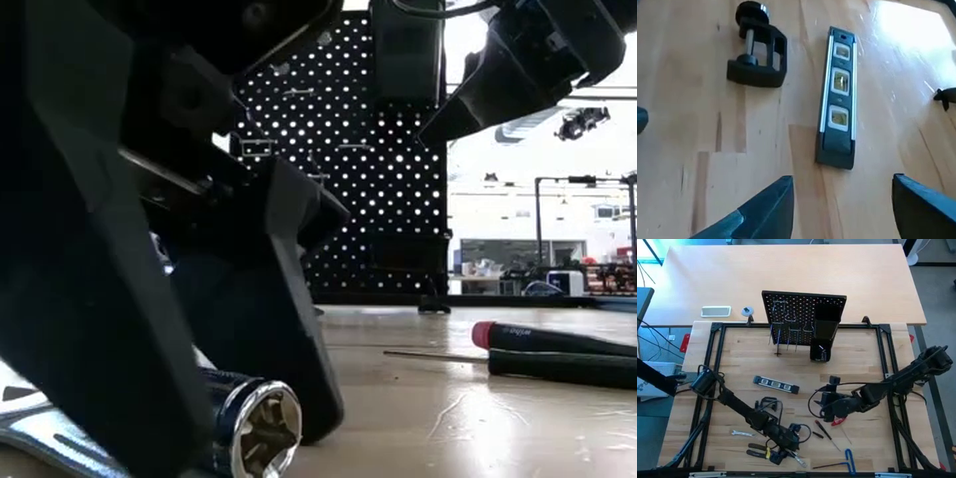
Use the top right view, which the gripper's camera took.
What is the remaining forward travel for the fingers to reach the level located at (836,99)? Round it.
8 inches from the fingertips.

